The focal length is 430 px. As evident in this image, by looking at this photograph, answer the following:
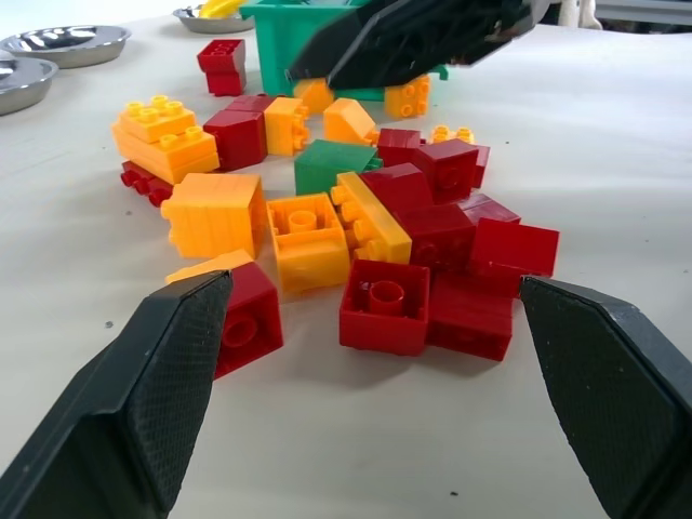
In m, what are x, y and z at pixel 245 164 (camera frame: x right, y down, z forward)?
(-0.066, -0.064, 0.282)

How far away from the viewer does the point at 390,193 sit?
0.20 meters

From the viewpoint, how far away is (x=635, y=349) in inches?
2.58

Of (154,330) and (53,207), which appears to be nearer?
(154,330)

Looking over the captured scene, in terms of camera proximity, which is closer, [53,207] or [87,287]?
[87,287]

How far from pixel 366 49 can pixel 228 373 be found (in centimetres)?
14.0

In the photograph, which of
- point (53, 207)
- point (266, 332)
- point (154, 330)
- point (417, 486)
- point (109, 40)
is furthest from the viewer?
point (109, 40)

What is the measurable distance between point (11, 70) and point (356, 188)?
0.40 m

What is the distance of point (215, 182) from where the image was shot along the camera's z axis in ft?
0.67

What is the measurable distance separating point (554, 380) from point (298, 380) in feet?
0.31

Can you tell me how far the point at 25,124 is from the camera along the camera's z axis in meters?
0.35

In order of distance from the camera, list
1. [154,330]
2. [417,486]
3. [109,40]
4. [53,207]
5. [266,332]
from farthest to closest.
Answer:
[109,40] > [53,207] > [266,332] > [417,486] > [154,330]

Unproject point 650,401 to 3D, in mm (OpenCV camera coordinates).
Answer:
(44, 21, 61)

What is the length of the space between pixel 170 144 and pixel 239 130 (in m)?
0.05

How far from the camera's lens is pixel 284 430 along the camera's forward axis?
141mm

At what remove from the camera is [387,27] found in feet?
0.53

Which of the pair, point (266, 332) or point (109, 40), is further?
point (109, 40)

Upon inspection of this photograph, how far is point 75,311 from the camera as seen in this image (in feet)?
0.60

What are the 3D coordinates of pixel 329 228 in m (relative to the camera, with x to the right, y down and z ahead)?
(-0.008, -0.015, 0.196)

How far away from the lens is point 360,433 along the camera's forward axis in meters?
0.14

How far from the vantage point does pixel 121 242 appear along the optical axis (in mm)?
224

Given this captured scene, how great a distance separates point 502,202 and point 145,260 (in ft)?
0.68

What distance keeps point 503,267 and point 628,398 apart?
104 millimetres
